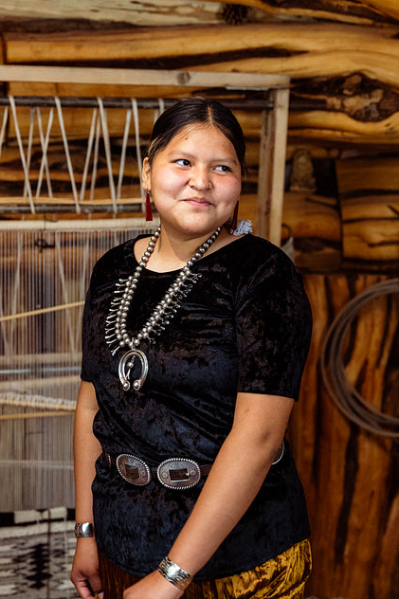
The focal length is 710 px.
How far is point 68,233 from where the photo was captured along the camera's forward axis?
7.33ft

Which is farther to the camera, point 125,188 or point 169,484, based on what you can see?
point 125,188

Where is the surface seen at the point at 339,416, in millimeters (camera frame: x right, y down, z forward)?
(530, 442, 2678)

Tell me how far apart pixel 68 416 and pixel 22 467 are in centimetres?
22

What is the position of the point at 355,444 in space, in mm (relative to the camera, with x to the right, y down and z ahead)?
(596, 554, 2700)

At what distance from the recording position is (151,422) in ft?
4.03

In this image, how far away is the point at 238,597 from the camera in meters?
1.23

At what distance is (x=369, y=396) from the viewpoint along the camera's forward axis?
2.68 metres

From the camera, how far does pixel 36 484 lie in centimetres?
234

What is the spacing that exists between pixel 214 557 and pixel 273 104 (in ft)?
4.85

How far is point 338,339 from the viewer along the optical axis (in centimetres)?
256

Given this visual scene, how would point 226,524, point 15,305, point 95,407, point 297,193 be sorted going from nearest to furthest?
1. point 226,524
2. point 95,407
3. point 15,305
4. point 297,193

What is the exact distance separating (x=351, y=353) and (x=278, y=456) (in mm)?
1455

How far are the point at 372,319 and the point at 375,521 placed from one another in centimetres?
79

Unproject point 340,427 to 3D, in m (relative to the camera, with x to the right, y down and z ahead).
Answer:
(0.53, 0.49, 2.69)

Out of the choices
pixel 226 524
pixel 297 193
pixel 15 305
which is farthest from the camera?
pixel 297 193

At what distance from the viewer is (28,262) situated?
2271mm

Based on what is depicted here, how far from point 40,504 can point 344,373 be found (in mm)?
1159

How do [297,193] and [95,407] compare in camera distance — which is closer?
[95,407]

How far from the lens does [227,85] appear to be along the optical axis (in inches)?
86.8

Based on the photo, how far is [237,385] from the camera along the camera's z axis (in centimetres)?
119

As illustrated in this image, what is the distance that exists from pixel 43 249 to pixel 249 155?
921 millimetres
